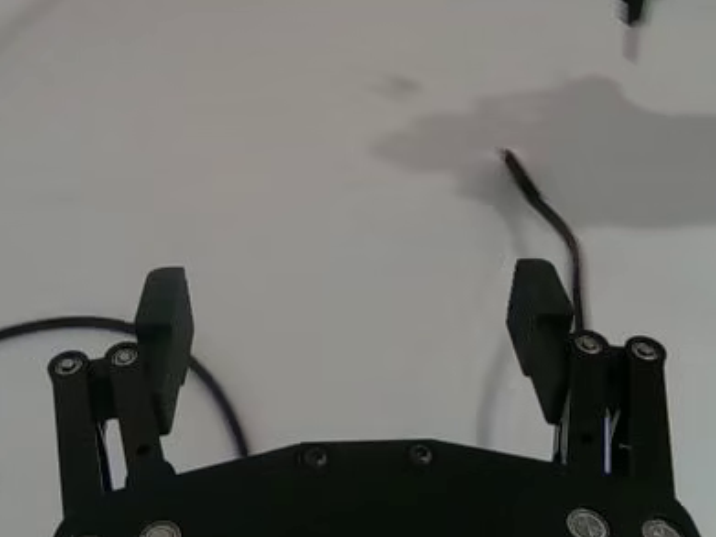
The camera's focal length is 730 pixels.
- 3D dist the point at [319, 369] to the point at [125, 208] (inches): 5.9
- depth diff the point at [125, 208] - the point at [319, 369] (inches): 3.2
- distance from camera to the point at [229, 10] (inches): 18.9
- estimated depth of the point at [705, 145] (inches): 12.8
- camera-to-point at [184, 11] distance (inches): 19.2
- the point at [229, 10] to the point at [184, 11] straight line (inches): 1.4
- viewer distance to the point at [334, 127] (inches): 14.9
- point-to-point distance the point at [705, 145]–the point at [163, 195] (inches): 10.2
